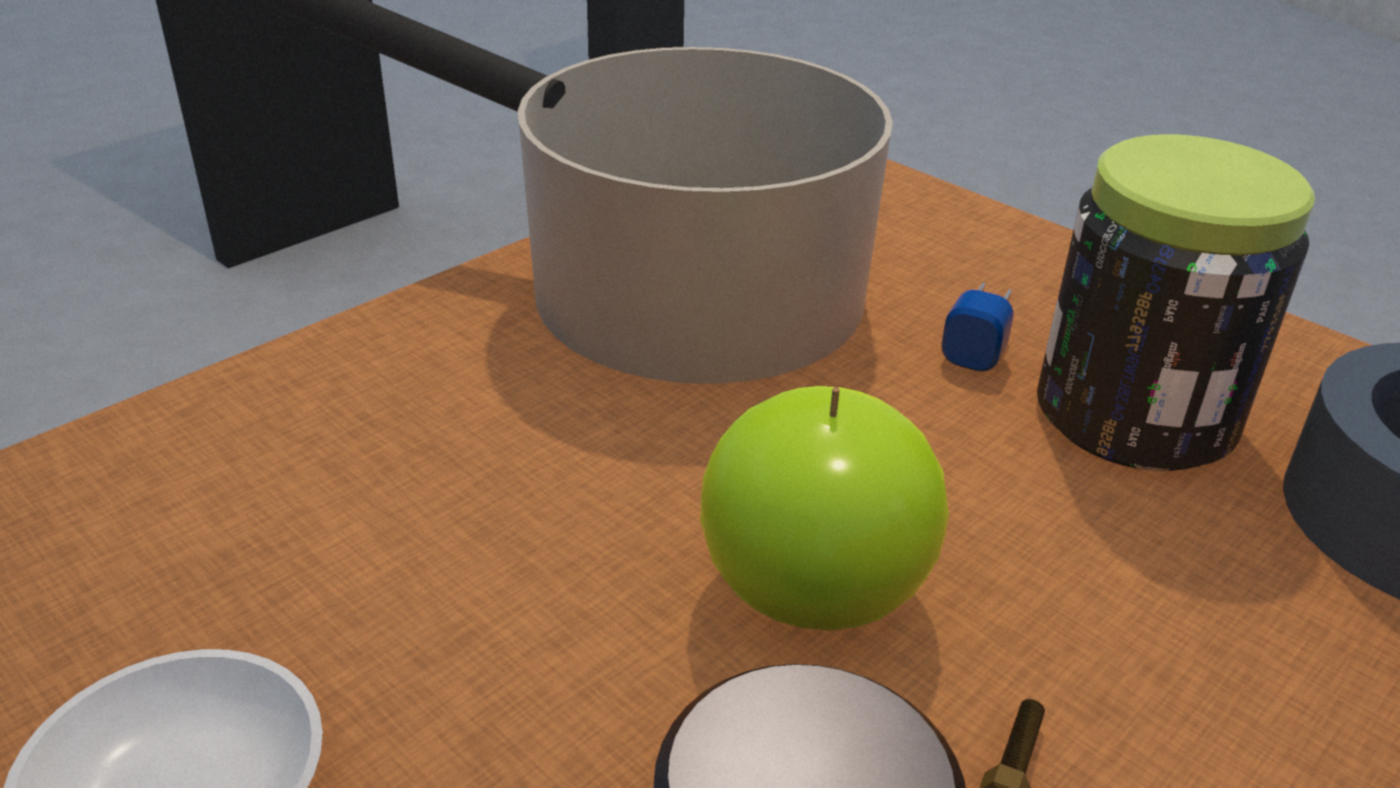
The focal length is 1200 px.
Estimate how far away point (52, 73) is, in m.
3.315
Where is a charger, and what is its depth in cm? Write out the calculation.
Location: (977, 329)
Edges: (967, 368), (986, 292)
Apparent span = √((986 - 967)² + (368 - 292)²) = 78 px
Physical span ≈ 3.6 cm
Distance = focal length · physical span / apparent span = 1200 · 3.6 / 78 = 55.4 cm
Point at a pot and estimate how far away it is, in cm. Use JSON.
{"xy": [676, 245], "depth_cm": 49.4}
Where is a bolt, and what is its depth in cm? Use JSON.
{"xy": [1017, 749], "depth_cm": 36.3}
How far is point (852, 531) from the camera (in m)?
0.367
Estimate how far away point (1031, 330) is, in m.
0.579
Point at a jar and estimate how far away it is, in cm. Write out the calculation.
Location: (1173, 299)
Edges: (1133, 467), (1215, 139)
Apparent span = √((1215 - 1133)² + (467 - 139)²) = 338 px
Physical span ≈ 13.4 cm
Distance = focal length · physical span / apparent span = 1200 · 13.4 / 338 = 47.6 cm
